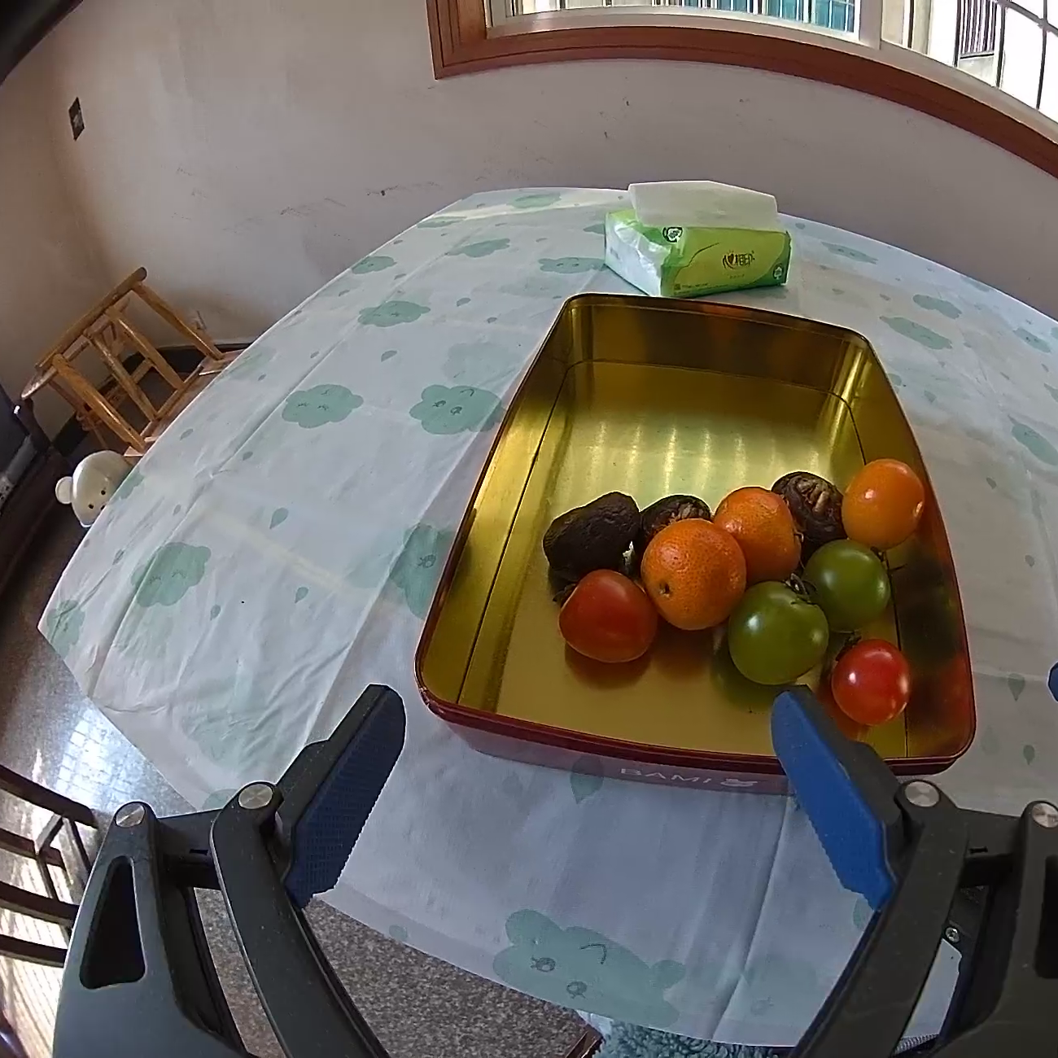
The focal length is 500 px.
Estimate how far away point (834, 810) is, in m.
0.076
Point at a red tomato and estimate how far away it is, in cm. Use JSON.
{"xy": [606, 618], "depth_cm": 17.2}
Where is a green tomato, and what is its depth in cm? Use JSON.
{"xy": [778, 633], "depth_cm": 16.1}
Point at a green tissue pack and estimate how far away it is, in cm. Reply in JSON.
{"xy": [665, 259], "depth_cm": 32.0}
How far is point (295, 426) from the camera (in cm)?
28.4
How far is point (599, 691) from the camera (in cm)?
18.2
